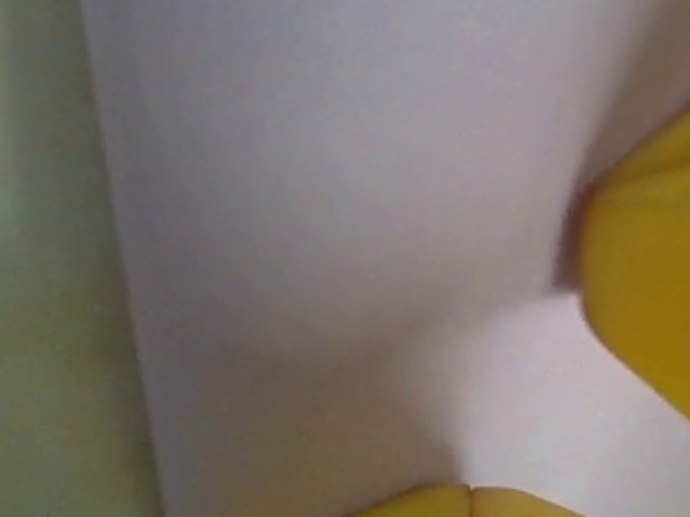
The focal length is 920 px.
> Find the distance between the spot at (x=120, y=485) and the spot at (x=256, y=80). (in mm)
About 32 mm apart.
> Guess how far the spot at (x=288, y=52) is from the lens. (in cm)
Around 7.1 cm.
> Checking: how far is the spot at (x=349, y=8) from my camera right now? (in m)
Its depth is about 0.073 m.
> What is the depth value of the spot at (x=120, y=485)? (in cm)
Somewhere near 7.3 cm.
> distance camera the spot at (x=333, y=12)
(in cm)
Approximately 7.2 cm.
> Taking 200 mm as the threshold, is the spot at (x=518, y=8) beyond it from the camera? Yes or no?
No.
